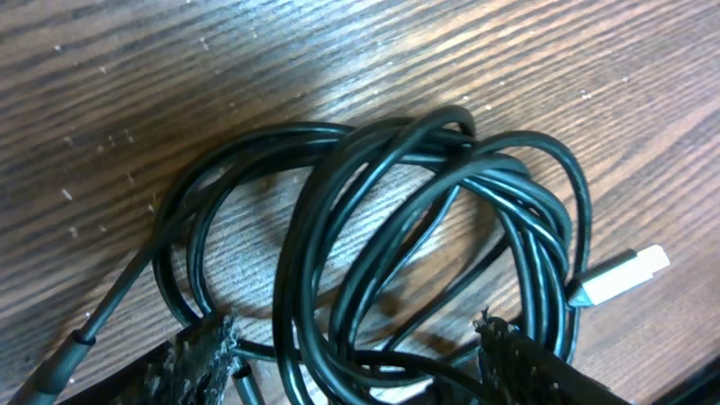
Along its longest axis, the flat silver-tipped plug at (624, 273) measures 3.4 centimeters.
For the flat silver-tipped plug at (624, 273), the width is 1.1 centimeters.
Measured from the camera, the flat silver-tipped plug at (624, 273) is 11.7 centimeters away.
